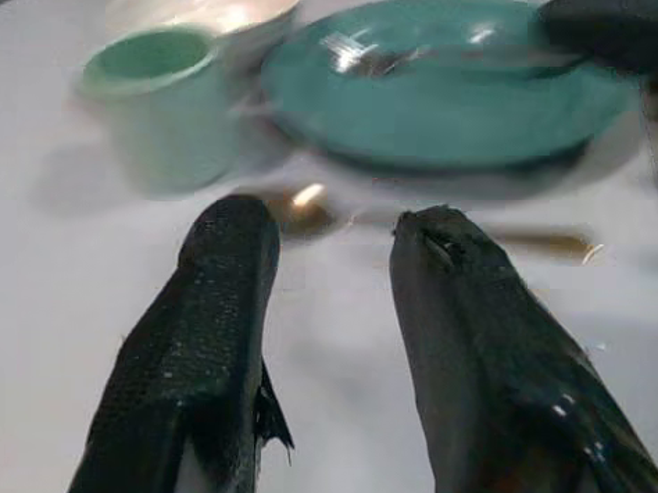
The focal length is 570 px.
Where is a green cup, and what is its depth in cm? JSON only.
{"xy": [158, 86], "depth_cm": 29.6}
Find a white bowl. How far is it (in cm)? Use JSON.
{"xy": [245, 3], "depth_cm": 48.9}
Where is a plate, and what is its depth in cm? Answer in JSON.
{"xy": [439, 114], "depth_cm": 37.1}
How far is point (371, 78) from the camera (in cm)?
41.6
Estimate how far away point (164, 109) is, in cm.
30.5
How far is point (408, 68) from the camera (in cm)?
42.0
